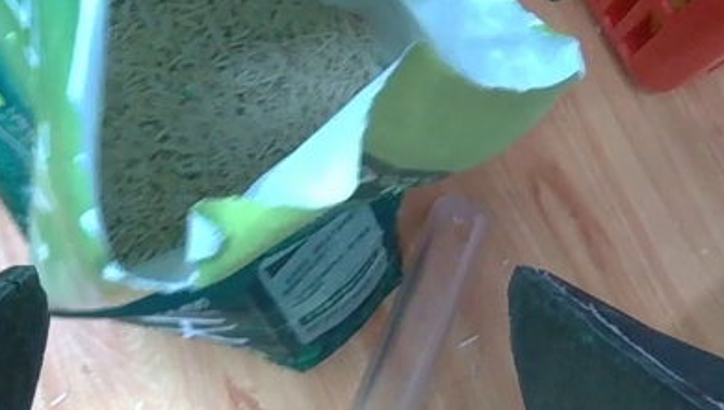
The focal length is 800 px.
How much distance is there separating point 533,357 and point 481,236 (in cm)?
21.0

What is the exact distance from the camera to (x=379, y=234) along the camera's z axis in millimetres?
289

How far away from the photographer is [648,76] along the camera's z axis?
0.34 metres

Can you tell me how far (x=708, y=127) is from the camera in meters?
0.37

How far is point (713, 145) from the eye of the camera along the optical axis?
365mm

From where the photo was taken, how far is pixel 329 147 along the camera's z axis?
0.12m

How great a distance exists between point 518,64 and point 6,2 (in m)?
0.14

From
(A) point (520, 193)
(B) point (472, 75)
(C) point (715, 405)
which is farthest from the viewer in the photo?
(A) point (520, 193)

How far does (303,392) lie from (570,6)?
213 millimetres

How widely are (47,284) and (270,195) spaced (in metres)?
0.07

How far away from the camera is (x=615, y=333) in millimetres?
111

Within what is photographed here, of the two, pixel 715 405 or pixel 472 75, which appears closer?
pixel 715 405

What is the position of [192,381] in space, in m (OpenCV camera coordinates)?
(-0.072, 0.074, 0.330)

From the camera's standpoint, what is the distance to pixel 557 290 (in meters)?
0.13

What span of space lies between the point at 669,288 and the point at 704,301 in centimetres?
1.5

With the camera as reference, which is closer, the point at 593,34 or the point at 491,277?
the point at 491,277

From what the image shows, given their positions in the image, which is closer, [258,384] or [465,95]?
[465,95]

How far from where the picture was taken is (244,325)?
0.880ft

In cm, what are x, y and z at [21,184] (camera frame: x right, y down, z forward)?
(-11.1, -0.7, 24.9)

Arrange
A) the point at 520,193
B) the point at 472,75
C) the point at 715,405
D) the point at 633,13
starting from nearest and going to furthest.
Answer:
1. the point at 715,405
2. the point at 472,75
3. the point at 633,13
4. the point at 520,193

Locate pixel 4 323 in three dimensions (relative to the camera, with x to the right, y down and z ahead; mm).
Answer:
(-58, 19, 124)

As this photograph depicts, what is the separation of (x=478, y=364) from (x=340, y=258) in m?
0.09

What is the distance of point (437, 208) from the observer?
0.35m
